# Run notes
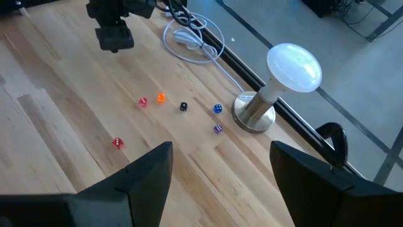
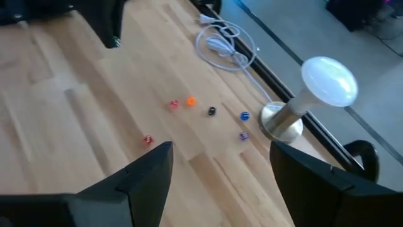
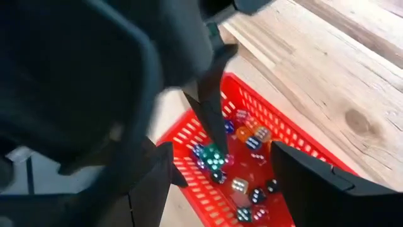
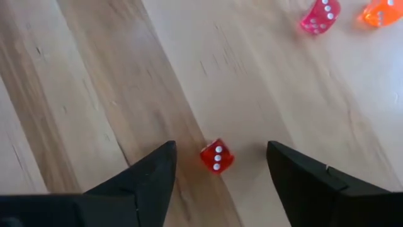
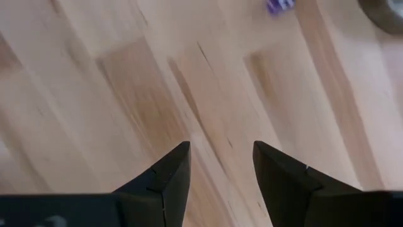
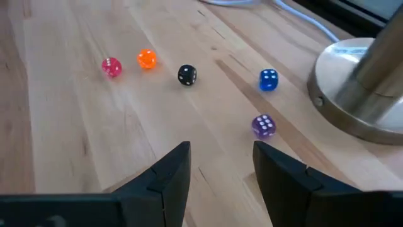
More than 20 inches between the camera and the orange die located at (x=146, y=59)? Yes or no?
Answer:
no
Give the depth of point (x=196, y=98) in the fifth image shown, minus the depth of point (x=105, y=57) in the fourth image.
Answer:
1.4 inches
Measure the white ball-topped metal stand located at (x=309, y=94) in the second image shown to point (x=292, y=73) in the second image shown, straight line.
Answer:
roughly 64.2 inches
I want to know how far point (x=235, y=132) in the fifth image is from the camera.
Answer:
roughly 6.0 inches
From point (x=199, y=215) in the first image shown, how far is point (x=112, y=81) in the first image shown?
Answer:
roughly 12.3 inches
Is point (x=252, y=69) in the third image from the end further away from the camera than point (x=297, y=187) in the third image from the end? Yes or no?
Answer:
yes
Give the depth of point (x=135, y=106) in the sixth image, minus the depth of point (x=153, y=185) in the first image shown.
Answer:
4.5 inches
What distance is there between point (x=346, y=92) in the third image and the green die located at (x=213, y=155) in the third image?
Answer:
roughly 6.2 inches
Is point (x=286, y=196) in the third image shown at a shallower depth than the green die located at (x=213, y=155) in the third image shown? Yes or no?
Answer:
yes
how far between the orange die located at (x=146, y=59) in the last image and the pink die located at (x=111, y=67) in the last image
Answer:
roughly 1.4 inches
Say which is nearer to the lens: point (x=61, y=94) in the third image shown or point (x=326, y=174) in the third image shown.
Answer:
point (x=61, y=94) in the third image shown
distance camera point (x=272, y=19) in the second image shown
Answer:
roughly 84.4 inches
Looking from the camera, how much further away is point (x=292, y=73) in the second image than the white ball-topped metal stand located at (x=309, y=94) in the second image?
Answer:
roughly 58.3 inches
